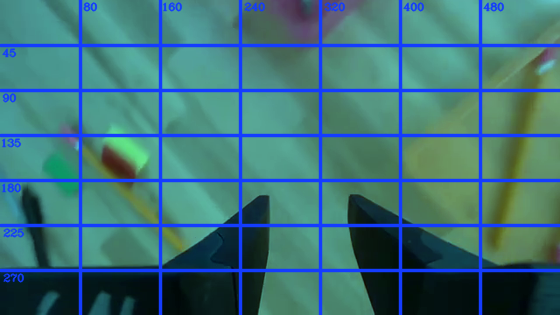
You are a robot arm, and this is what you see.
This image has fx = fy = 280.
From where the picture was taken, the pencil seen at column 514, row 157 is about 25.5 centimeters away.
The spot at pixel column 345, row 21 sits 26.3 centimeters from the camera.
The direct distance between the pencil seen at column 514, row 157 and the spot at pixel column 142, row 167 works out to 35.5 centimeters.
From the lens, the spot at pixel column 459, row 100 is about 25.7 centimeters away.
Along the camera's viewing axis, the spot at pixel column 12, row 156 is 29.7 centimeters out.
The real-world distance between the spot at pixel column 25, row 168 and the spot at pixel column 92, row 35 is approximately 15.8 centimeters.
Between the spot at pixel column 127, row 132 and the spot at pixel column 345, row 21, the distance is 24.2 centimeters.
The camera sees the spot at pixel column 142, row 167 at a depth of 28.7 centimeters.
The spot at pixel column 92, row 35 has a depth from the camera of 28.2 centimeters.
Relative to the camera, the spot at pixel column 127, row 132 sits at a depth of 29.1 centimeters.
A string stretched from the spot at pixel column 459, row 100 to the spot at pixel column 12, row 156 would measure 45.2 centimeters.
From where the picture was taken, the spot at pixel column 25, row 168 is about 29.8 centimeters away.
